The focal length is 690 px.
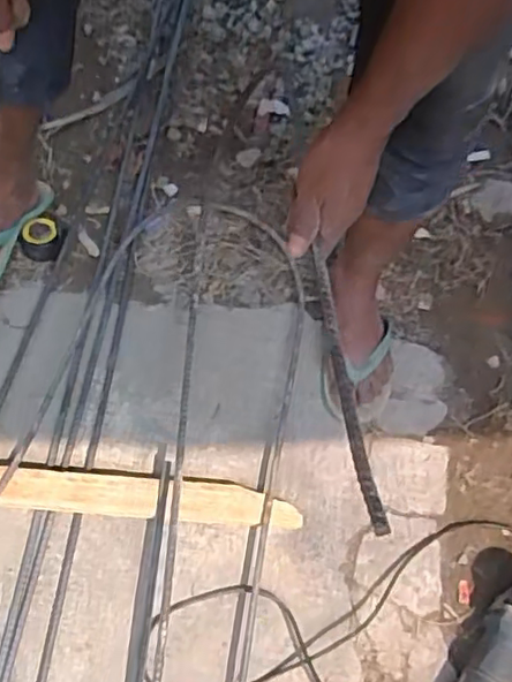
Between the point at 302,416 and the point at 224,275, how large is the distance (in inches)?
10.88

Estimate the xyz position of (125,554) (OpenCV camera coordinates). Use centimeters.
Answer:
(-19.4, 31.9, 97.3)

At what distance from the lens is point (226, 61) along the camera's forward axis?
1.459 meters

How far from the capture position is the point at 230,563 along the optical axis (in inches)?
38.81

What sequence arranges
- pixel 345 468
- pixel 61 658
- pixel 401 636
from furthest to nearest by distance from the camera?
pixel 345 468 → pixel 401 636 → pixel 61 658

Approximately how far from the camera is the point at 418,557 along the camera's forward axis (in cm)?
103.4

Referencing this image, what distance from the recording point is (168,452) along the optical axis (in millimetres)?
1057

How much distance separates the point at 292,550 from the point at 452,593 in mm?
244

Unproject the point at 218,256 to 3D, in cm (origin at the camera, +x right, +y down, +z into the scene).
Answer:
(-6.9, -13.4, 121.0)

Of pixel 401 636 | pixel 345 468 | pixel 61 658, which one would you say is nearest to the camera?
pixel 61 658

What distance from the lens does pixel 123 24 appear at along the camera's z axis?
143.8cm

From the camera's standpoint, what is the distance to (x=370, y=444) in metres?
1.110

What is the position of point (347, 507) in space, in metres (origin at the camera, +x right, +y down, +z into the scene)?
(0.137, 0.257, 1.051)

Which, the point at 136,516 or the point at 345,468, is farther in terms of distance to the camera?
the point at 345,468

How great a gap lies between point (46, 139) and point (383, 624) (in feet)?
3.250

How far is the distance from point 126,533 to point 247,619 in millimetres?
218

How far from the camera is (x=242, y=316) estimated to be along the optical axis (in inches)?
46.26

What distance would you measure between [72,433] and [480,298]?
0.726 meters

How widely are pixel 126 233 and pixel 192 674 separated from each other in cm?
72.3

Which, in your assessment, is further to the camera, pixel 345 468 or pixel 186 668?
pixel 345 468

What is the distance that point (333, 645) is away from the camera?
0.955m

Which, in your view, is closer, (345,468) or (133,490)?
(133,490)

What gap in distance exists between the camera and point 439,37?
555 millimetres
